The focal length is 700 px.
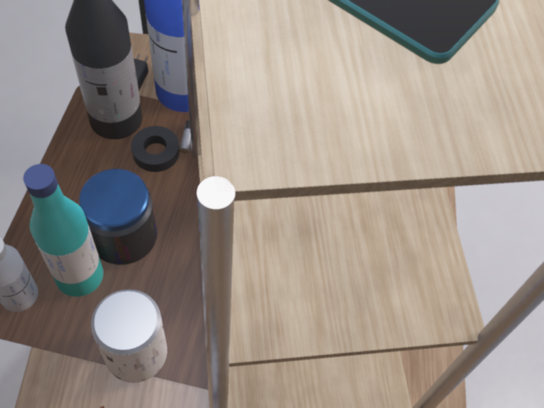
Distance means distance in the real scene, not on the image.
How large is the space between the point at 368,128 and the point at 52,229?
47.9 centimetres

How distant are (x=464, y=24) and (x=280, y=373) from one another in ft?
1.78

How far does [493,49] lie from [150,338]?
487 mm

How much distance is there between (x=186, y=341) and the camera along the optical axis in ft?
2.81

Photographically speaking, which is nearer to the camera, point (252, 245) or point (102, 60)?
point (252, 245)

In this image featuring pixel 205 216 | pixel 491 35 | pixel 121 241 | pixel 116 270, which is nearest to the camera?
pixel 205 216

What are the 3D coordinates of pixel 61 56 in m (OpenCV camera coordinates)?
(-0.649, -0.456, 2.163)

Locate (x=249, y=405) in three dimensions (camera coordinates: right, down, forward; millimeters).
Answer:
(-26, 234, 813)

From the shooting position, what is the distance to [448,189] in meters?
1.00

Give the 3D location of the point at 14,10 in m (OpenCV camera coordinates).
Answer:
(-0.824, -0.619, 2.247)

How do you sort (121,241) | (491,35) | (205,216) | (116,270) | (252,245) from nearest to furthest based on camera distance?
(205,216) < (491,35) < (252,245) < (121,241) < (116,270)

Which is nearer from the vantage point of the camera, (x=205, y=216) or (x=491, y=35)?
(x=205, y=216)

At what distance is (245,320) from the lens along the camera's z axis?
0.59 m

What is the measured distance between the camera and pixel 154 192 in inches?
37.87

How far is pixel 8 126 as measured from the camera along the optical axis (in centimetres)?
201.8

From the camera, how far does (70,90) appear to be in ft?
6.88

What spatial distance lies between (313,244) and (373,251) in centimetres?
5.4

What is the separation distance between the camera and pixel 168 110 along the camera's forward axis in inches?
40.76

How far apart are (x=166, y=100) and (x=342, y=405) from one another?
496 millimetres

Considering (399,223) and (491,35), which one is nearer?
(491,35)

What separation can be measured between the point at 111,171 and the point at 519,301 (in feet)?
1.71

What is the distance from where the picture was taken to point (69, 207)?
2.455 feet

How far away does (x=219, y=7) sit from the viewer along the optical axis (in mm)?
401
